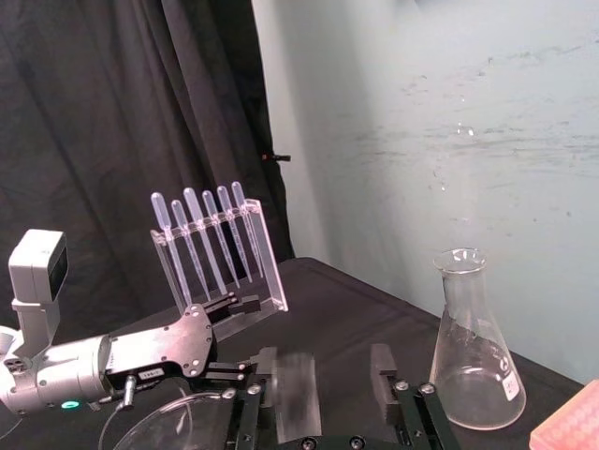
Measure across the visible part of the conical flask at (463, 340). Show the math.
True size ≈ 15.9 cm
Opposite edges: (438, 256), (490, 429)
Size in pixels = sqrt((490 - 438)^2 + (429 - 256)^2) = 181 px
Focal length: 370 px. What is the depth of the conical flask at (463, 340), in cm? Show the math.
Depth = focal length * true size / size in pixels = 370 * 15.9 / 181 = 32.5 cm
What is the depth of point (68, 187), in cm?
105.8
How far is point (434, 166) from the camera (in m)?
0.775
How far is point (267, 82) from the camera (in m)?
1.357
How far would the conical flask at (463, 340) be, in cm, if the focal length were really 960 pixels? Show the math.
Depth = focal length * true size / size in pixels = 960 * 15.9 / 181 = 84.3 cm
